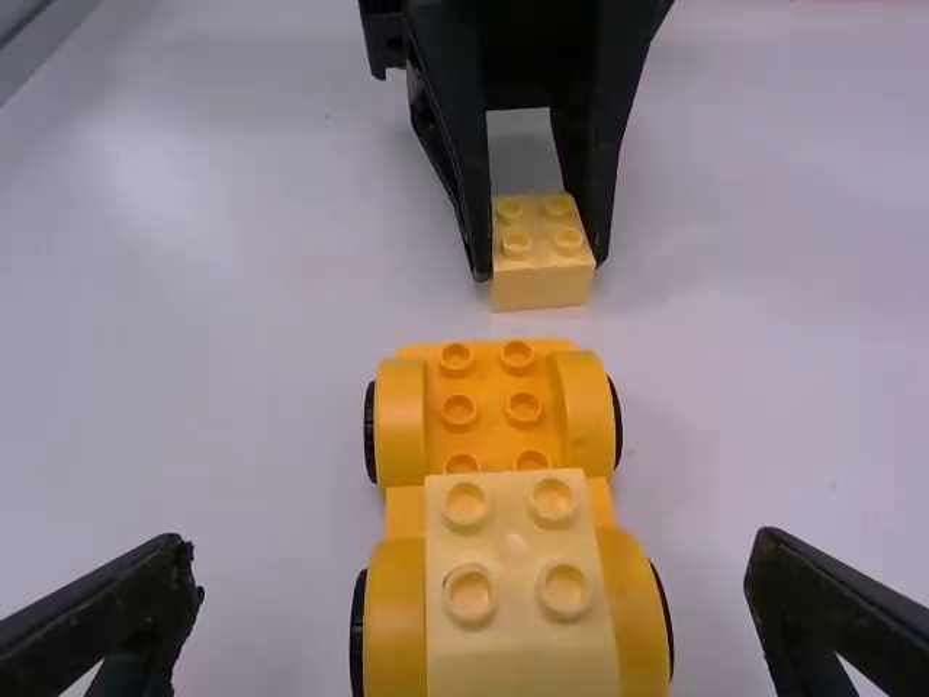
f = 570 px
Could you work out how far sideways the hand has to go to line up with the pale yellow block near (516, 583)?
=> right by 0.3 inches
